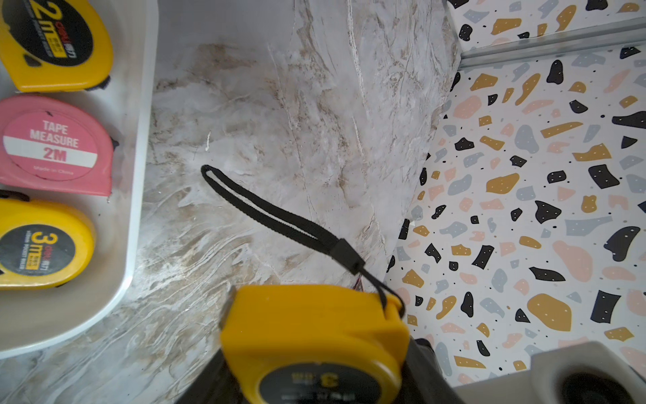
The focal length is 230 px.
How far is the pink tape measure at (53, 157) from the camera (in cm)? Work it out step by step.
Real span ≈ 5.6 cm
Edge pixels: (51, 190), (59, 101)
Apparent span = sqrt((59 - 51)^2 + (190 - 101)^2) = 89 px
Distance = focal length * real span / apparent span = 230 * 5.6 / 89 = 14.5 cm
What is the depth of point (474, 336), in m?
0.503
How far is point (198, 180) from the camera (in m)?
0.234
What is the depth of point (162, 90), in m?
0.196
